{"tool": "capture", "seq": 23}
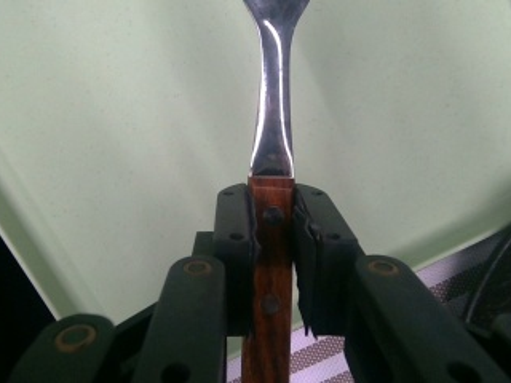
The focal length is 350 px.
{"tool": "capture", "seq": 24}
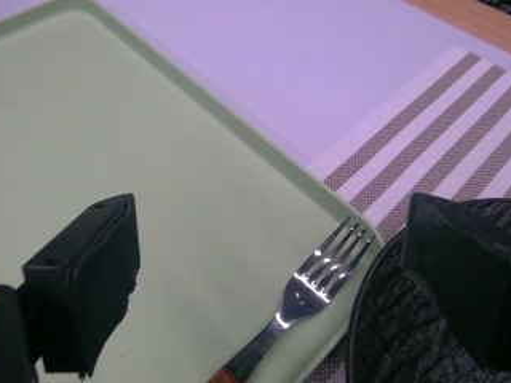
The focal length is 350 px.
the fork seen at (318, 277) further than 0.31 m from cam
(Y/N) N.
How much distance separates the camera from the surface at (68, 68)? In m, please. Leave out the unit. 0.289
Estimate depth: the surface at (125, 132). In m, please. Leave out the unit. 0.252
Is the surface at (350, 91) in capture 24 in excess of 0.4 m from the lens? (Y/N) N.
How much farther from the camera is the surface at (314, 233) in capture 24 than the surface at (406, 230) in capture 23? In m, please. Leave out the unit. 0.039
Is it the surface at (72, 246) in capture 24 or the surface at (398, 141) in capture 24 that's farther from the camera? surface at (398, 141) in capture 24
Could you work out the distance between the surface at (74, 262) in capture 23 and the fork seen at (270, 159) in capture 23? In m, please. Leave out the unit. 0.135
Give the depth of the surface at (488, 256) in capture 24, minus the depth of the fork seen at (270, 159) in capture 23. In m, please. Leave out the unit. -0.027
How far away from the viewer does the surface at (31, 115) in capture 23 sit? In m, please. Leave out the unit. 0.164
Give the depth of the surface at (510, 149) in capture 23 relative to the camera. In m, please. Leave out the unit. 0.173
